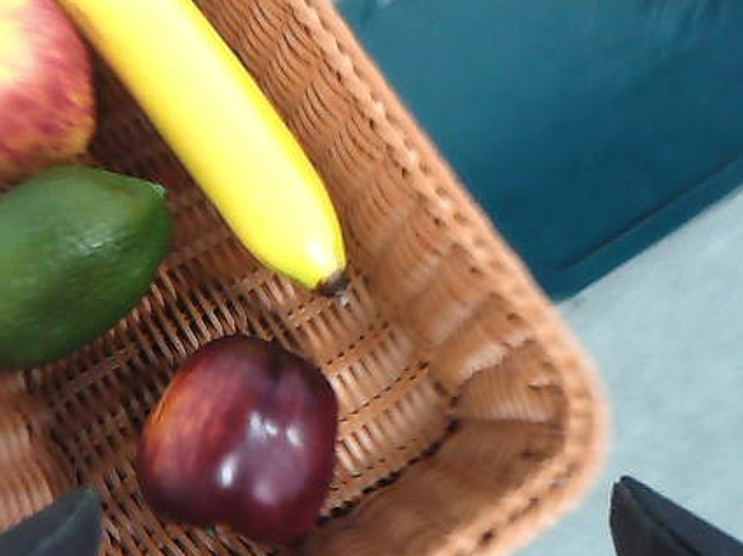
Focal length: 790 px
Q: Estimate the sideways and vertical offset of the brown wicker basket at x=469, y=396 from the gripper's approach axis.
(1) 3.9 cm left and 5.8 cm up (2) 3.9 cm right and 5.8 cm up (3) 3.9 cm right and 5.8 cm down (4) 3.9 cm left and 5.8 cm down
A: 3
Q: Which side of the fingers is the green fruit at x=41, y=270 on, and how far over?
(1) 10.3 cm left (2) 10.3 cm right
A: 1
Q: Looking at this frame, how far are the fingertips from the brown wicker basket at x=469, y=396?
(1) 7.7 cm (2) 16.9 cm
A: 2
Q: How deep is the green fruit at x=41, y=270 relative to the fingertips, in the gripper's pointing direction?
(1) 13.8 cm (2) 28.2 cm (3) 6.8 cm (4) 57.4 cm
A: 1
